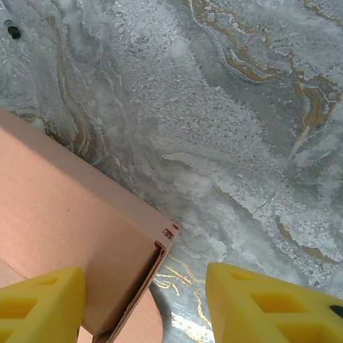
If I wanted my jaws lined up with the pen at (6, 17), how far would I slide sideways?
left: 118 mm
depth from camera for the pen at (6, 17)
around 239 mm
